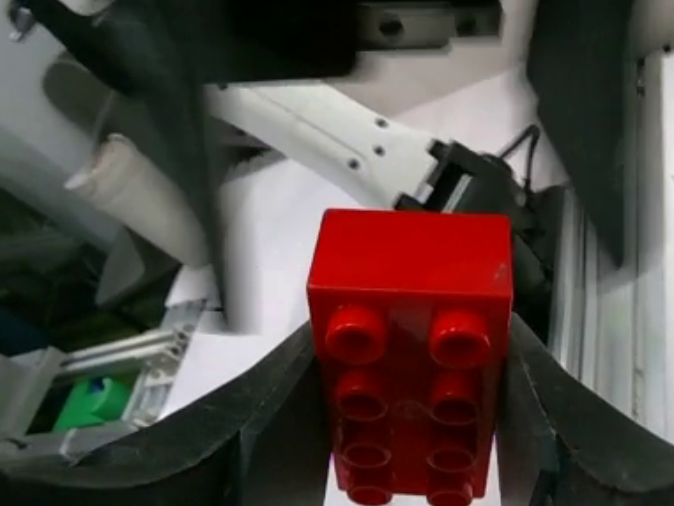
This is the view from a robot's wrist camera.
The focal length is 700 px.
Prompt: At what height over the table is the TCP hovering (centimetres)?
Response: To bring its tips level with the table, the hand must descend 32.2 cm.

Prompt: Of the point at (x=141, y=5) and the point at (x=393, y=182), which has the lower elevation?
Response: Of the point at (x=141, y=5) and the point at (x=393, y=182), the point at (x=393, y=182) is lower.

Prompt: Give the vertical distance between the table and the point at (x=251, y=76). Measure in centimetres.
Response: Measured up from the table, the point at (x=251, y=76) is at 36.4 cm.

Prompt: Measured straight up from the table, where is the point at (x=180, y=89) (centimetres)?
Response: The point at (x=180, y=89) is 38.8 cm above the table.

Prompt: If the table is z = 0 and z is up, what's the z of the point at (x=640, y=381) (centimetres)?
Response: Relative to the table, the height of the point at (x=640, y=381) is 0.0 cm.

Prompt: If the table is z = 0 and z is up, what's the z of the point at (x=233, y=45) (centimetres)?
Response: The point at (x=233, y=45) is 37.2 cm above the table.

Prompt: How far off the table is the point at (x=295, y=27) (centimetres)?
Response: The point at (x=295, y=27) is 36.6 cm above the table.

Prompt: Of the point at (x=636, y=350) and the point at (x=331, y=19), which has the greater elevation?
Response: The one that's higher is the point at (x=331, y=19).

